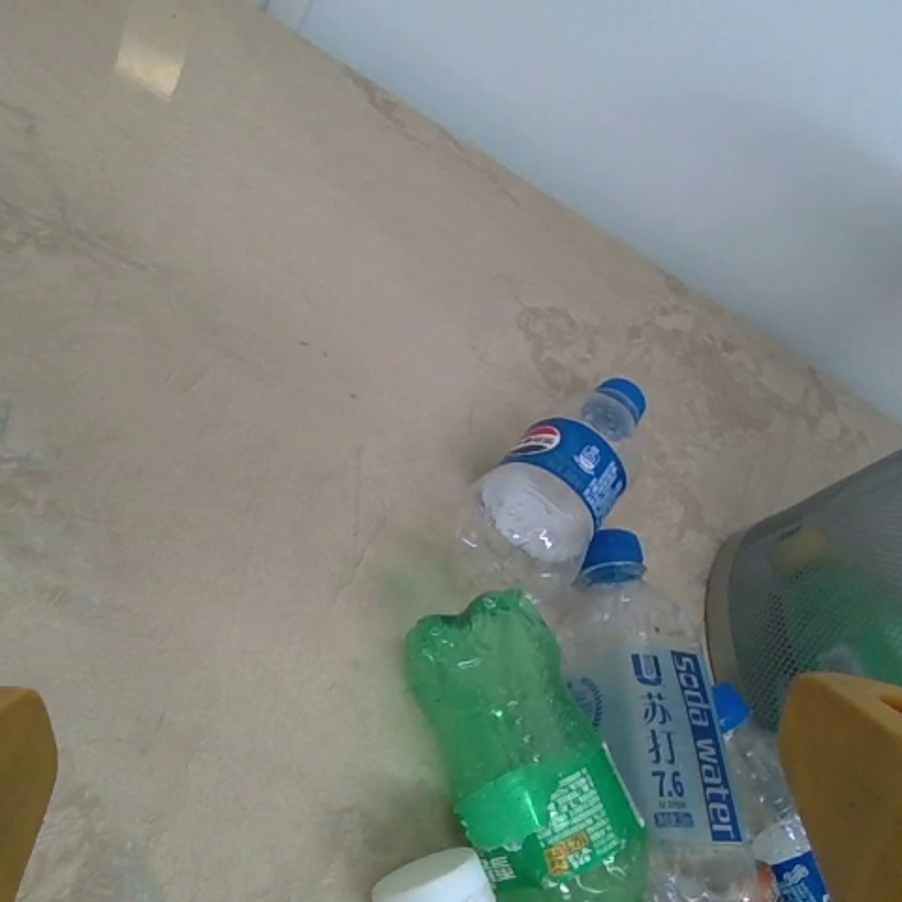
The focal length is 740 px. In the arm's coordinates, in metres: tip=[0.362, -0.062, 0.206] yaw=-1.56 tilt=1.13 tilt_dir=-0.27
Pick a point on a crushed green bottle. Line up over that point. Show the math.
Crushed green bottle: at (551, 822)
Spot straight below the gripper: (100, 840)
Gap right in the picture: about 0.134 m
Gap up in the picture: about 0.010 m
Picture right, in the arm's axes = (cos(yaw), sin(yaw)) = (cos(-1.56), sin(-1.56)) = (0.011, -1.000)
Picture up, in the arm's axes = (-sin(yaw), cos(yaw)) = (1.000, 0.011)
Move = gap right * picture right + gap up * picture up = 0.134 * (0.011, -1.000) + 0.010 * (1.000, 0.011) = (0.011, -0.134) m
New position = tip + move = (0.362, -0.062) + (0.011, -0.134) = (0.373, -0.196) m
Distance to move = sqrt(0.011^2 + (-0.134)^2) = 0.134 m
Lined up before the move (within 0.02 m)? 0.134 >= 0.02, so no
